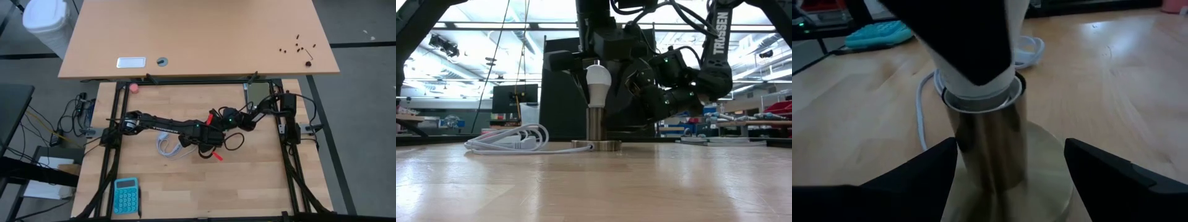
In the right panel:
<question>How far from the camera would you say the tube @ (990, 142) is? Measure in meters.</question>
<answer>0.093</answer>
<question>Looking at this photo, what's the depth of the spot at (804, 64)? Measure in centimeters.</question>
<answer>41.2</answer>
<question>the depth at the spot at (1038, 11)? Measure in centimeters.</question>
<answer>44.2</answer>
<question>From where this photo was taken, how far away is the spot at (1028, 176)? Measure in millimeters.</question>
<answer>132</answer>
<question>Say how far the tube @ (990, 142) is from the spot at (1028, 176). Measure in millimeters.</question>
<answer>54</answer>
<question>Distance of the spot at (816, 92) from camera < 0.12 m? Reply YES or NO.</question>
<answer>NO</answer>
